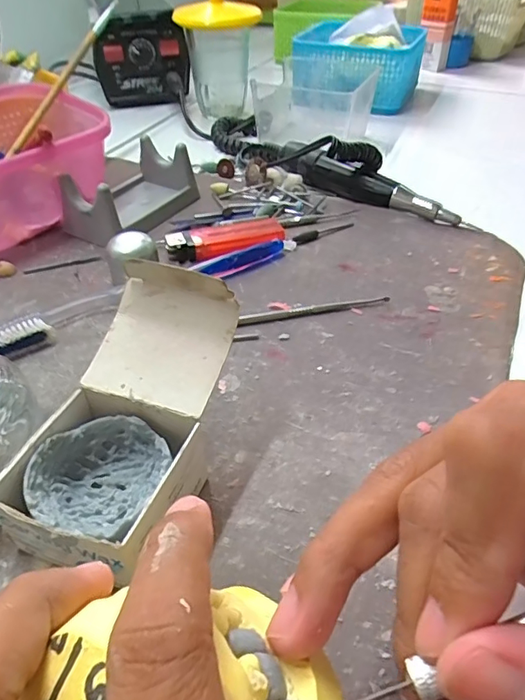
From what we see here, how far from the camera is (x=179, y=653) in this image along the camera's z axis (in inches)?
3.26

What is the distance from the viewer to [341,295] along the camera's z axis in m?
0.302

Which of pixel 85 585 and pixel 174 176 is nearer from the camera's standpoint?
pixel 85 585

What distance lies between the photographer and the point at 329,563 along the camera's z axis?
11.9 centimetres

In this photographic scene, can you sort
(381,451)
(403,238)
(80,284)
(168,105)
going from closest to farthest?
(381,451) < (80,284) < (403,238) < (168,105)

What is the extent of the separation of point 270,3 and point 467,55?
0.361 meters

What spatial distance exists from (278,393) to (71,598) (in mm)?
147

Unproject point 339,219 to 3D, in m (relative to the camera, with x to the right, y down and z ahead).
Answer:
(0.057, -0.096, 0.372)

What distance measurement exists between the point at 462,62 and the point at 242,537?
750 millimetres

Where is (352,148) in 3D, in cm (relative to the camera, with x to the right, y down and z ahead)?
(6.6, -14.7, 37.0)

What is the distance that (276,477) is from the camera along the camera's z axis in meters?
0.210

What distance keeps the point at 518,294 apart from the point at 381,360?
113mm

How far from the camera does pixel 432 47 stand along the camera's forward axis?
2.150ft

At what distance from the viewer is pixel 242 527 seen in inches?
7.66

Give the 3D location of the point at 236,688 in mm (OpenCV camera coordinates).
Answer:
(-5, 65, 98)

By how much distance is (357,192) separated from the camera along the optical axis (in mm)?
389

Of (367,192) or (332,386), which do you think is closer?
(332,386)

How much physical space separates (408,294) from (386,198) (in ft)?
0.349

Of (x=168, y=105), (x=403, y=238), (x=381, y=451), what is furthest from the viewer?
(x=168, y=105)

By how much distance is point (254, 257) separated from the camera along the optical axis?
1.068 ft

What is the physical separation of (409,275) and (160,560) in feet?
0.871

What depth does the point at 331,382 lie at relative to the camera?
25.1cm

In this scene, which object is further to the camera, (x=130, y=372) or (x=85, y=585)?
(x=130, y=372)
